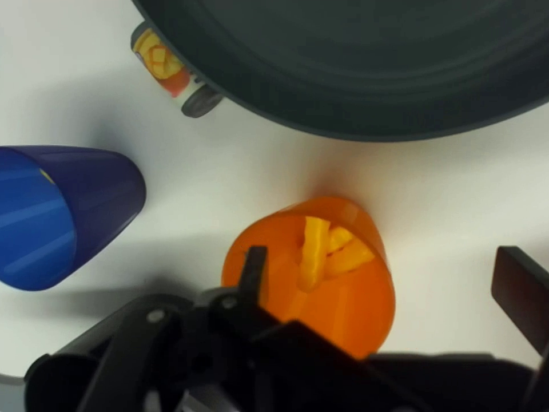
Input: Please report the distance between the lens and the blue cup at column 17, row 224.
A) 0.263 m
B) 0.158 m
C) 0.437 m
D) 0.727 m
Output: A
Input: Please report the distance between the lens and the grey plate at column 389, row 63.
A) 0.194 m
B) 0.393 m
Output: A
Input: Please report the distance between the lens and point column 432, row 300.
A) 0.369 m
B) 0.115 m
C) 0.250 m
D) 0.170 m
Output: C
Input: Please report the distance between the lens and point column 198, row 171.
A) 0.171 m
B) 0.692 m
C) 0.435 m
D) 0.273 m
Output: D
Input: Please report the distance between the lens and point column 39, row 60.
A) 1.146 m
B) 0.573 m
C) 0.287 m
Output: C
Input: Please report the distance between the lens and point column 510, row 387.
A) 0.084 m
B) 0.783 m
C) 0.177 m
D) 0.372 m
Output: A
